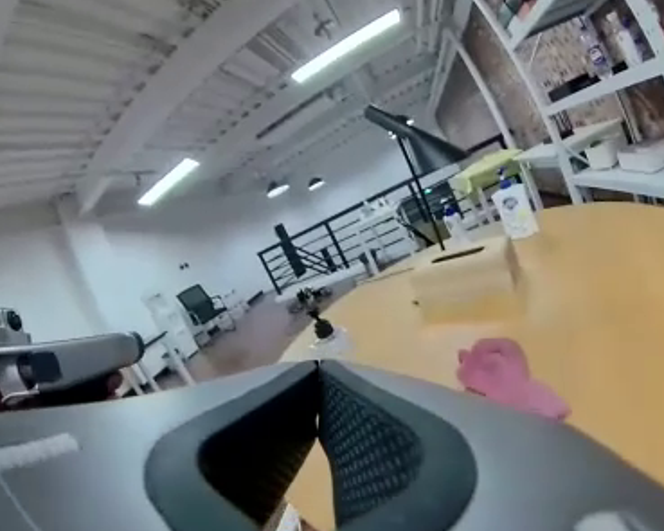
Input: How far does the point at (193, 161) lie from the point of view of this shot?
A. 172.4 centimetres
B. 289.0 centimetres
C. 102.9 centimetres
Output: B
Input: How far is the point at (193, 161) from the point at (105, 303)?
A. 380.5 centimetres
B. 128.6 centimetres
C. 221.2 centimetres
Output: C
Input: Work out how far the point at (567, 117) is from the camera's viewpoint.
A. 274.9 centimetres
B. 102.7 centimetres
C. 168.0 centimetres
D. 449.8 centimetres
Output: C
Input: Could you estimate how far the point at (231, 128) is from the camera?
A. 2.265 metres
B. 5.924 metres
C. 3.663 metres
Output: C
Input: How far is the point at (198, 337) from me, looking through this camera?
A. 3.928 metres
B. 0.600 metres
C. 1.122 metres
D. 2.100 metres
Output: A
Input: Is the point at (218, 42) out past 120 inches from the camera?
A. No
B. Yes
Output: A
